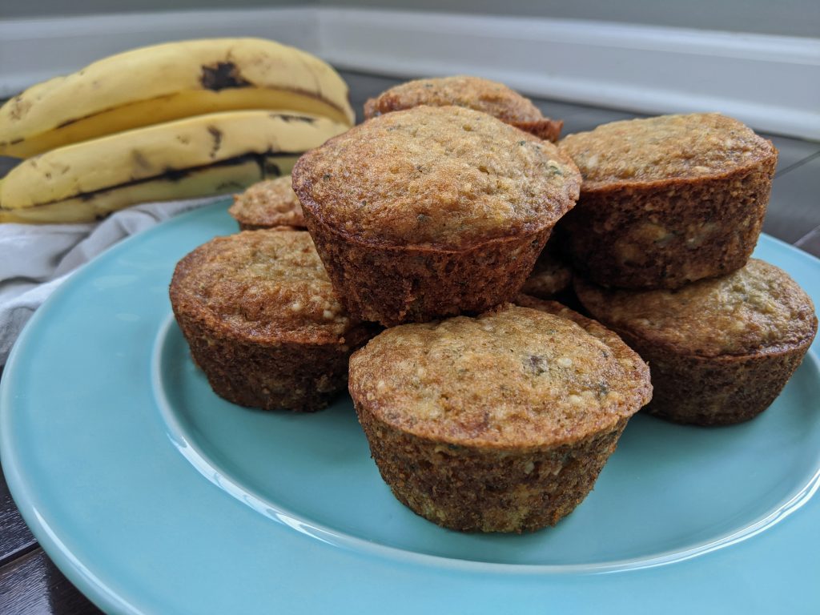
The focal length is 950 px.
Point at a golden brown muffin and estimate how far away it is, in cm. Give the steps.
Pixel: (497, 413)
Opposite edges: (364, 428), (649, 396)
Size in the image = sqrt((649 - 364)^2 + (428 - 396)^2) = 287 px
Real size: about 6.8 cm
Depth = focal length * real size / size in the image = 950 * 6.8 / 287 = 22.5 cm
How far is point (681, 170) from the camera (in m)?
0.245
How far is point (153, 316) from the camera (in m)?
0.292
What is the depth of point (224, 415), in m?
0.266
